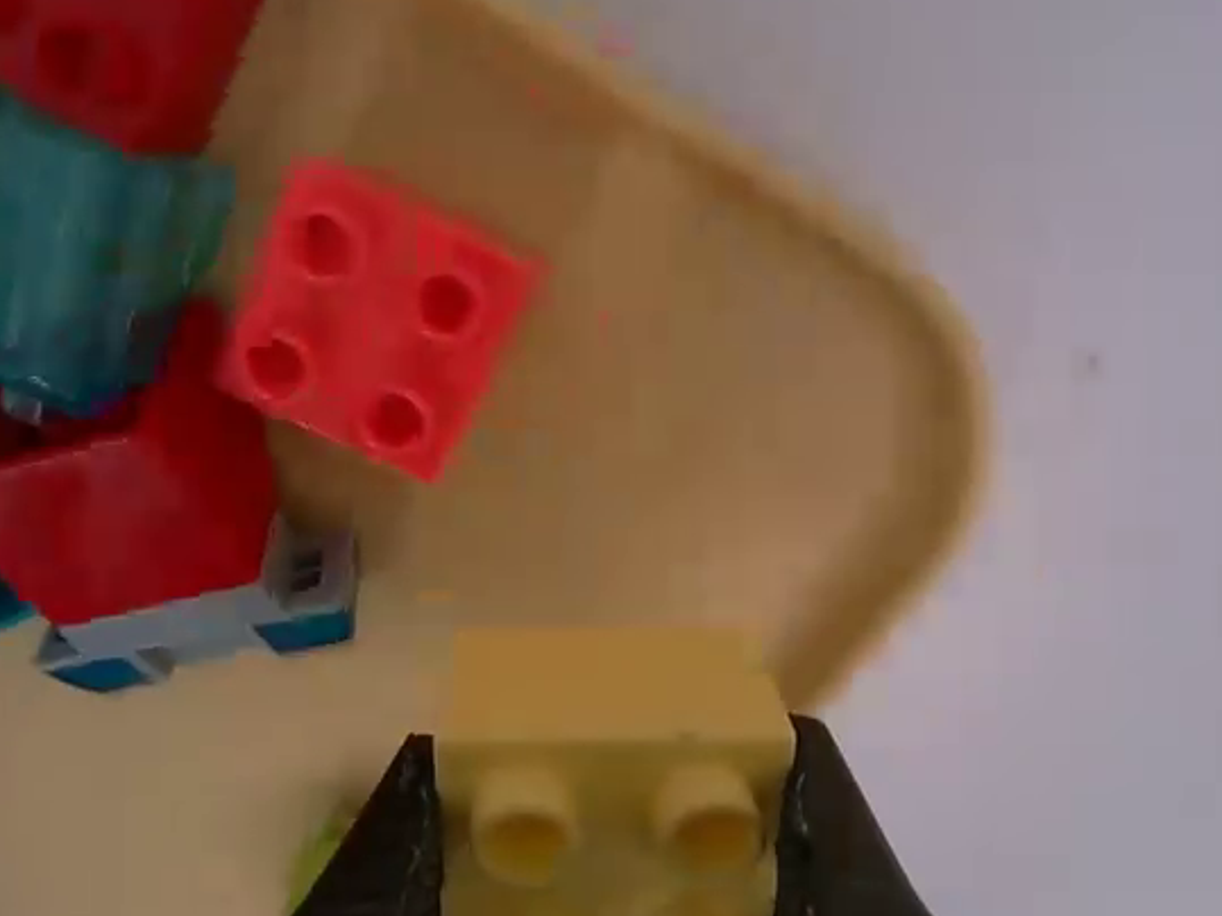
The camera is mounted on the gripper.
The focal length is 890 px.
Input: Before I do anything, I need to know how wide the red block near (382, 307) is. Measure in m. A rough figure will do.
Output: 0.03 m
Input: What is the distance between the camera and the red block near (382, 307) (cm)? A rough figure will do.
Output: 11 cm
